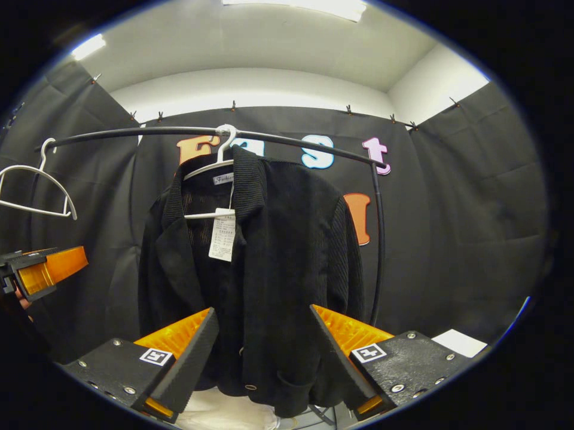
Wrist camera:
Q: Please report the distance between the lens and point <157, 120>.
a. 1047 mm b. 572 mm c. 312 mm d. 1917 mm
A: a.
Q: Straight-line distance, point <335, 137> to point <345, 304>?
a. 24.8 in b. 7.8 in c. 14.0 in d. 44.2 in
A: d.
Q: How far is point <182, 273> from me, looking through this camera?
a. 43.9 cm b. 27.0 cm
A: b.
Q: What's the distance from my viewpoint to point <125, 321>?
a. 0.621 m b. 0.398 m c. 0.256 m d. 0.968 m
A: a.
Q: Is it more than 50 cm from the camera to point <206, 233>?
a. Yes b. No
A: b.
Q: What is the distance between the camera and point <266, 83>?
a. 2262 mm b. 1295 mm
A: b.
